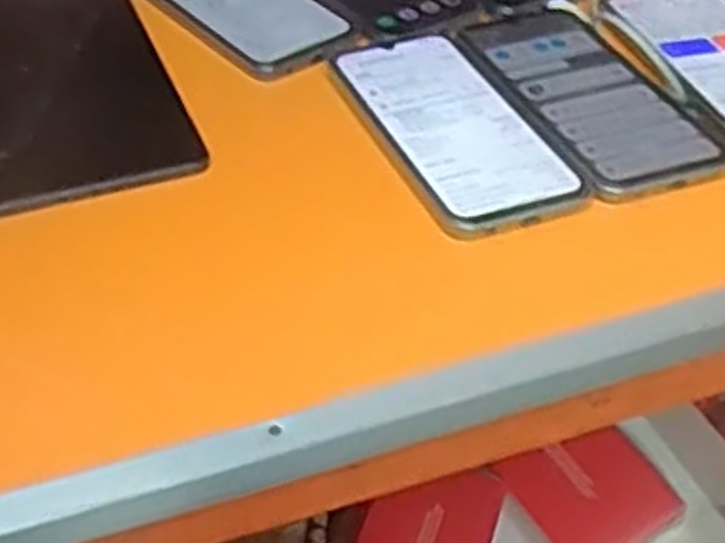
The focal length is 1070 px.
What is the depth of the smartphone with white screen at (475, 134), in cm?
58.1
